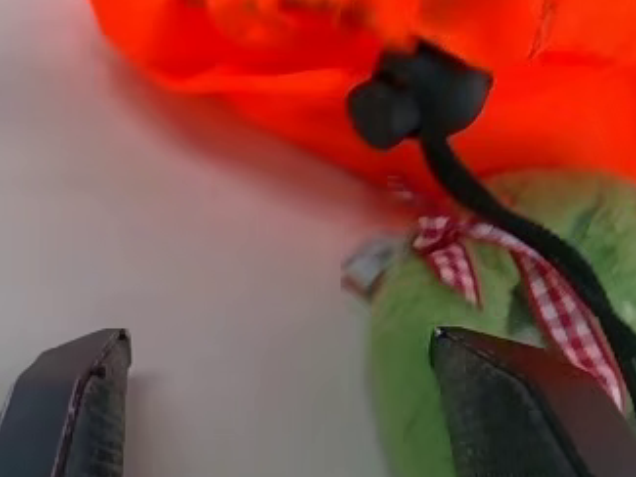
Out of the surface at (580, 259) and the surface at (507, 393), closest to the camera is the surface at (507, 393).
The camera is separated from the surface at (402, 282) by 11.6cm.
The segment joining the surface at (507, 393) and the surface at (370, 77) has a length of 4.7cm.
